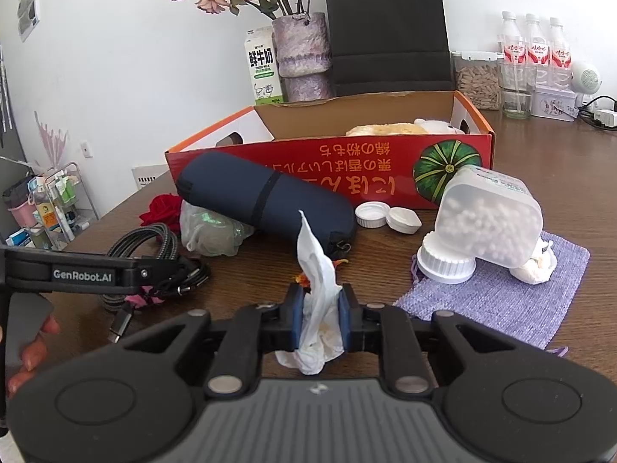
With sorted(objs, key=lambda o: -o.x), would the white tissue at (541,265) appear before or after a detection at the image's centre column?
Before.
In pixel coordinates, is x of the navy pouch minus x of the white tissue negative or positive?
Negative.
